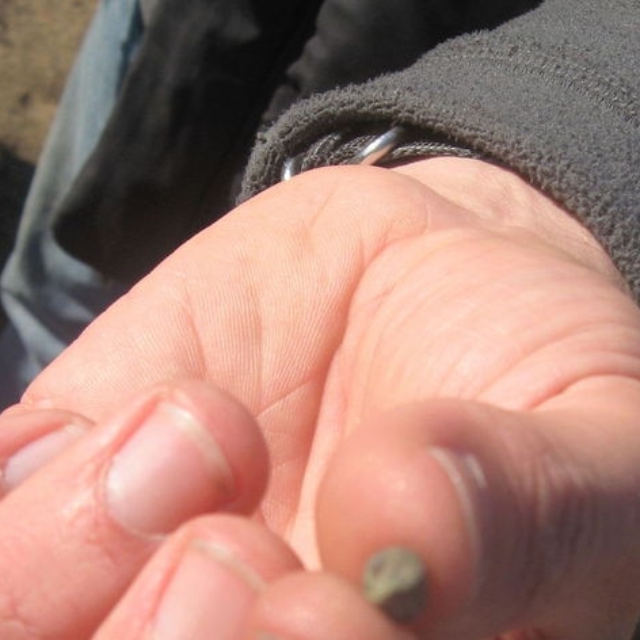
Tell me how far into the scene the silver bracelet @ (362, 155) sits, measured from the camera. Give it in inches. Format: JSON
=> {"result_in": 13.6}
